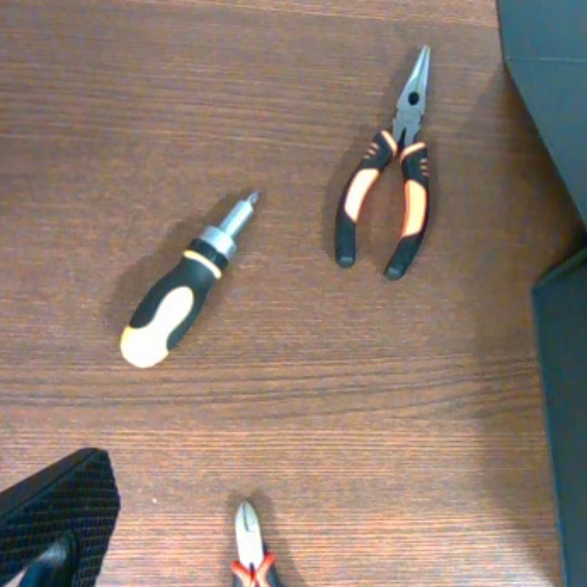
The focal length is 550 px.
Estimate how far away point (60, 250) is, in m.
0.322
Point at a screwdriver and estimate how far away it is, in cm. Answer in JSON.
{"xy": [165, 313], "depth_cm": 29.0}
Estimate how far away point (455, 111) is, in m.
0.375
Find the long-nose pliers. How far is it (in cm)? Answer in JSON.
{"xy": [397, 143], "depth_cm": 35.0}
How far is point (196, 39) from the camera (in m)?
0.367
